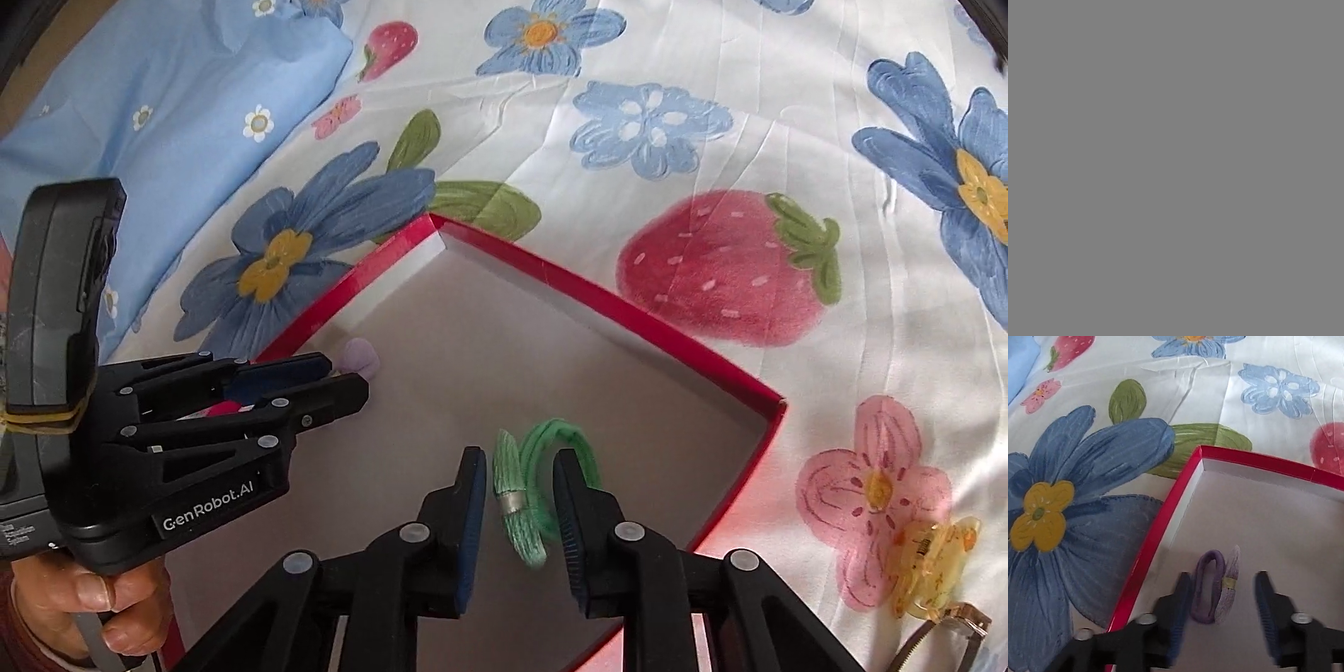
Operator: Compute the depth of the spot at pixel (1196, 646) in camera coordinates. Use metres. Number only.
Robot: 0.112
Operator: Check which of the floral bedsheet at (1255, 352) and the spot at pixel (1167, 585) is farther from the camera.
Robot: floral bedsheet at (1255, 352)
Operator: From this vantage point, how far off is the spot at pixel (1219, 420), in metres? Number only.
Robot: 0.220
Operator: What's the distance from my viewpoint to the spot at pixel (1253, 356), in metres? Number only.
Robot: 0.255
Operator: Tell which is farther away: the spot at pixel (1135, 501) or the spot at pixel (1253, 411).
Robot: spot at pixel (1253, 411)
